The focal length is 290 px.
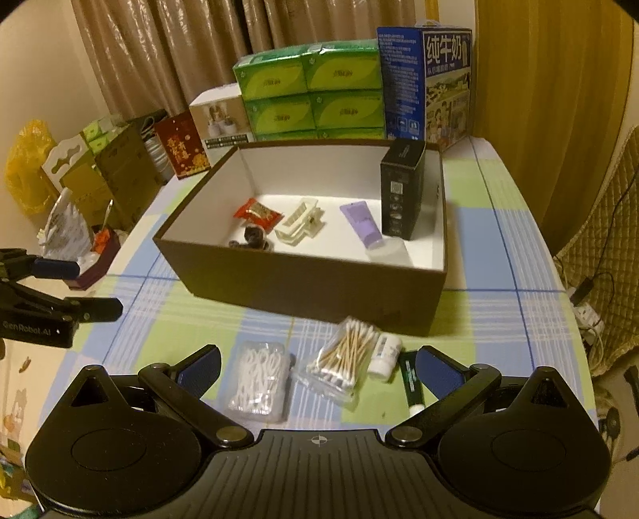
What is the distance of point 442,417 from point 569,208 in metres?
1.01

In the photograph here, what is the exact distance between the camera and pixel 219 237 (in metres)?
0.46

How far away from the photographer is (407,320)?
0.31m

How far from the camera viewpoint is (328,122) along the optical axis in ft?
1.70

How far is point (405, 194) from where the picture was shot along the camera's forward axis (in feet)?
1.17

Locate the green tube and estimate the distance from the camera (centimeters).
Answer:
[409, 381], 28.3 centimeters

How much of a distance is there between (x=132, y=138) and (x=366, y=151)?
1.23 m

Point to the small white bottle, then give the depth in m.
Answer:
(384, 351), 0.295 m

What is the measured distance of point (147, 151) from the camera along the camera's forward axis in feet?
3.93

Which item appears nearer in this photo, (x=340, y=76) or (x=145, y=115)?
(x=340, y=76)

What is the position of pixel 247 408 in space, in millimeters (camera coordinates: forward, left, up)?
(278, 72, -136)

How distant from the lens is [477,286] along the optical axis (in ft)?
1.16

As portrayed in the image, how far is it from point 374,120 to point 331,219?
21.7 cm

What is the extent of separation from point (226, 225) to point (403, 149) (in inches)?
11.71

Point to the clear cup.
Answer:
[389, 253]

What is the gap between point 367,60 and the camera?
40.1cm

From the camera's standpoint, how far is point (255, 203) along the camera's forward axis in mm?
477

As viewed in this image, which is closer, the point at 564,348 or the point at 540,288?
the point at 564,348

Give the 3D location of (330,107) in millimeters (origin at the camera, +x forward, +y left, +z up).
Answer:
(489, -22, 308)

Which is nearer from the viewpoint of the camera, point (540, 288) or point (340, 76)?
point (540, 288)
